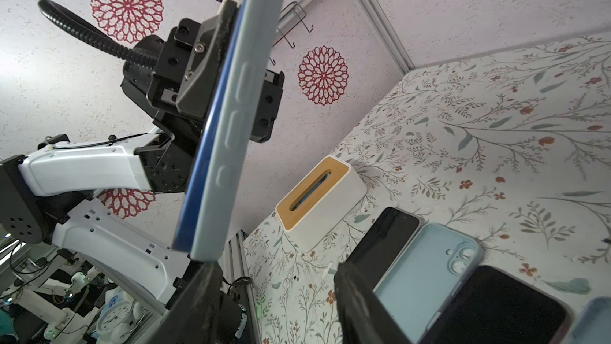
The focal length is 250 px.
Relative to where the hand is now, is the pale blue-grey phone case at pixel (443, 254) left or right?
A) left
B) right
B
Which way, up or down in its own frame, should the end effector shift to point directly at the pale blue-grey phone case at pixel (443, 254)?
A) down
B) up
A
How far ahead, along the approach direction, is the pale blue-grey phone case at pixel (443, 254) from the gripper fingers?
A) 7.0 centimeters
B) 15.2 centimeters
B
